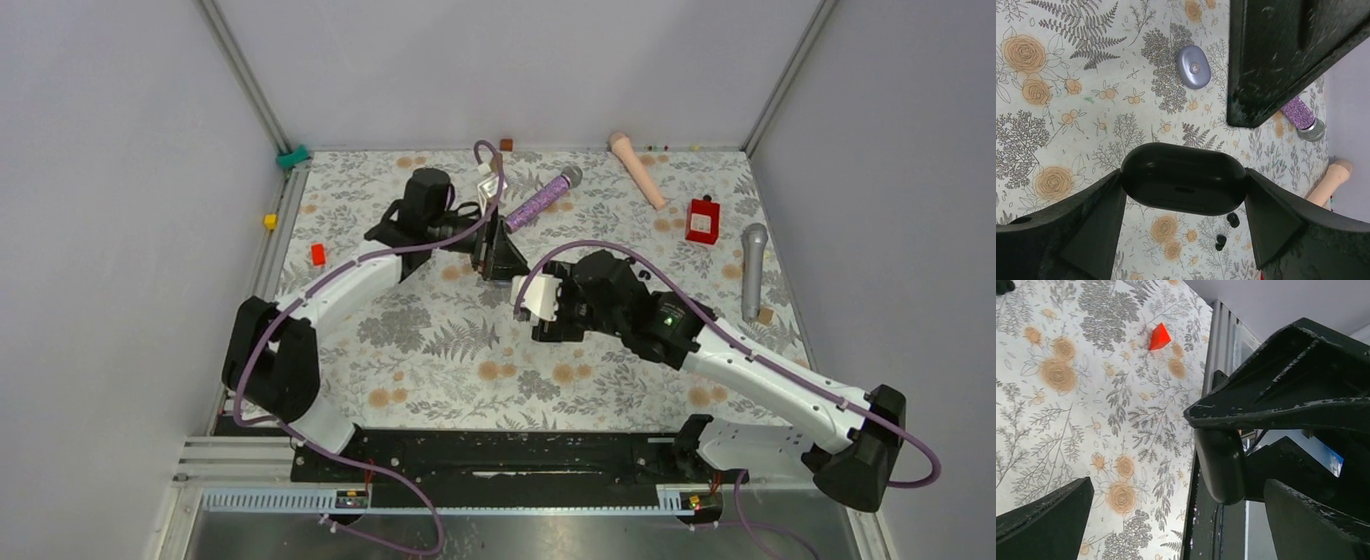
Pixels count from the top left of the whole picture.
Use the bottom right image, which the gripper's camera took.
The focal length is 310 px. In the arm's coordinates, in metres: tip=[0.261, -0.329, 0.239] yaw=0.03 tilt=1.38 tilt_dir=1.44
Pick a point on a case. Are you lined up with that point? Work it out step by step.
Case: pixel (1219, 462)
Going straight down, the gripper lands at: (1032, 541)
Gap right in the image ~ 0.029 m
Gap up in the image ~ 0.019 m
Image right, in the arm's axes = (cos(yaw), sin(yaw)) = (cos(0.03), sin(0.03)) = (1.000, 0.030)
Image up, in the arm's axes = (-sin(yaw), cos(yaw)) = (-0.030, 1.000)
Move = gap right * image right + gap up * image up = 0.029 * (1.000, 0.030) + 0.019 * (-0.030, 1.000) = (0.028, 0.020) m
Goal = tip + move = (0.261, -0.329) + (0.028, 0.020) = (0.289, -0.309) m
Distance to move = sqrt(0.028**2 + 0.020**2) = 0.034 m
Lined up (within 0.02 m)? 0.034 >= 0.02, so no
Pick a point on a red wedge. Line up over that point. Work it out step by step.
Red wedge: pixel (1159, 336)
Going straight down, the gripper lands at: (1032, 541)
Gap right in the image ~ 0.122 m
Gap up in the image ~ 0.332 m
Image right, in the arm's axes = (cos(yaw), sin(yaw)) = (cos(0.03), sin(0.03)) = (1.000, 0.030)
Image up, in the arm's axes = (-sin(yaw), cos(yaw)) = (-0.030, 1.000)
Move = gap right * image right + gap up * image up = 0.122 * (1.000, 0.030) + 0.332 * (-0.030, 1.000) = (0.112, 0.336) m
Goal = tip + move = (0.261, -0.329) + (0.112, 0.336) = (0.373, 0.007) m
Distance to move = sqrt(0.112**2 + 0.336**2) = 0.354 m
Lined up already (within 0.02 m)? 0.354 >= 0.02, so no
